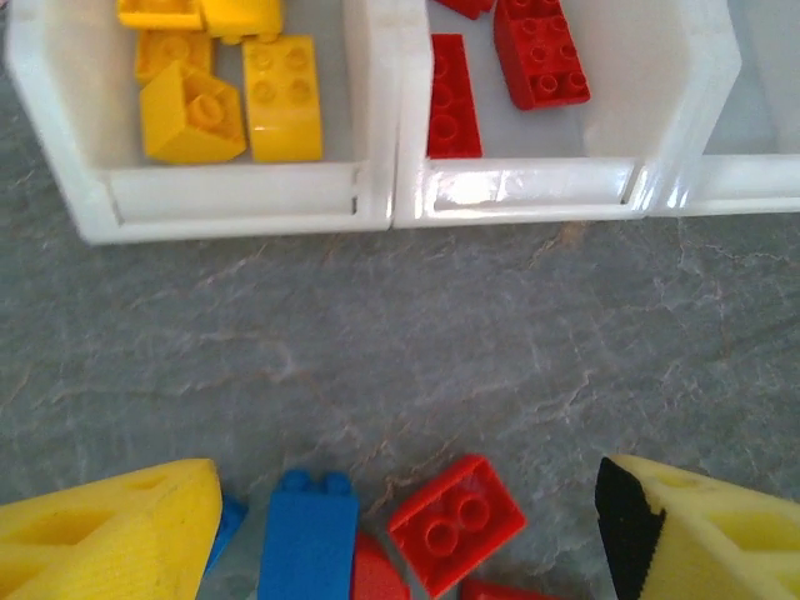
Prompt: Suppose I flip the picture like a mirror. Where does the red two-stud brick located at (x=453, y=523) land relative to the blue brick located at (x=306, y=536): right or left?
Response: left

Prompt: If the red two-stud brick located at (x=453, y=523) tows the blue brick located at (x=306, y=536) behind it, which way is the pair heading in the image, right or left?
Response: right

